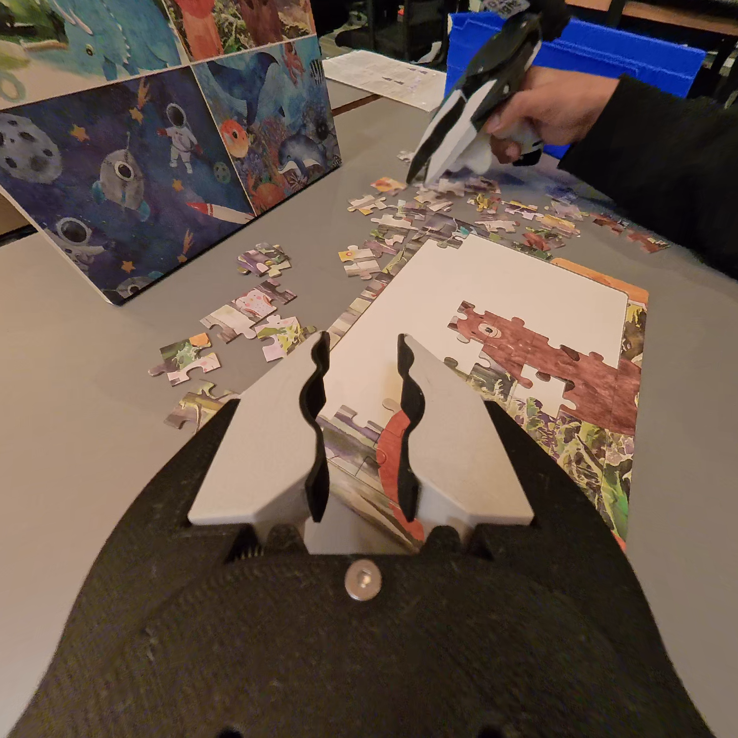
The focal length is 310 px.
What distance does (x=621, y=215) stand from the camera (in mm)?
363

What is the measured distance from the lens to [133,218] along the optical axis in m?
0.224

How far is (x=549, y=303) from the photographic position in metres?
0.269

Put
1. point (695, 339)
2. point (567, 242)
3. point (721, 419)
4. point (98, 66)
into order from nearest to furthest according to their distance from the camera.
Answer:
point (98, 66) → point (721, 419) → point (695, 339) → point (567, 242)

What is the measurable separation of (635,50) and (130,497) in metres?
0.806

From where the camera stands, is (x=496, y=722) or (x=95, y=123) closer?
(x=496, y=722)

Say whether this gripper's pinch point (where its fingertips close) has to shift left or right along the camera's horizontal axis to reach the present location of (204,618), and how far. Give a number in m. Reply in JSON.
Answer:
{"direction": "left", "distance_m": 0.024}

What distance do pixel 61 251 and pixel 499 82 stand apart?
1.236ft

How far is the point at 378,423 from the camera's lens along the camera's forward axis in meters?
0.195

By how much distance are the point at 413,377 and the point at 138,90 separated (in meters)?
0.274

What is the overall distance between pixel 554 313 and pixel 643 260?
148 millimetres

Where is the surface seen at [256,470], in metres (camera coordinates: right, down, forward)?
(-0.026, 0.024, 0.073)

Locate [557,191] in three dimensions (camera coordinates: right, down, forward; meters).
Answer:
(0.235, -0.220, 0.385)

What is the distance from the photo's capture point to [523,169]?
1.362 feet

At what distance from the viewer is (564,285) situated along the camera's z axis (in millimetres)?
284

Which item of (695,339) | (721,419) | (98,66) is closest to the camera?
(98,66)

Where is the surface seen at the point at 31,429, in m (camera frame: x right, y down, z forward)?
(-0.193, 0.035, 0.177)

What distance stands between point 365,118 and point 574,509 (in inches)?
23.06

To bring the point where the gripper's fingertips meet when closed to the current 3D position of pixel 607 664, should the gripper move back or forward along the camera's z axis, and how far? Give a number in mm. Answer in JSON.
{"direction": "back", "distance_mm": 111}

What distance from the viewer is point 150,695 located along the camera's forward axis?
0.128 feet

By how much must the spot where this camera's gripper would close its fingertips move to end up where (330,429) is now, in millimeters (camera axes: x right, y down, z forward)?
(-24, 52, 38)

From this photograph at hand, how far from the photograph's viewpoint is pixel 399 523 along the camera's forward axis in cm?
16.4

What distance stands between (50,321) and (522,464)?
0.307 meters

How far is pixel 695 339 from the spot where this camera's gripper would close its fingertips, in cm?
29.0

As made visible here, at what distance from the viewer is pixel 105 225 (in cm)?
21.2

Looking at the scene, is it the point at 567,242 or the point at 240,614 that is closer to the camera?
the point at 240,614

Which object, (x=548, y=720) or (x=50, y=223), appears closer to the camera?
(x=548, y=720)
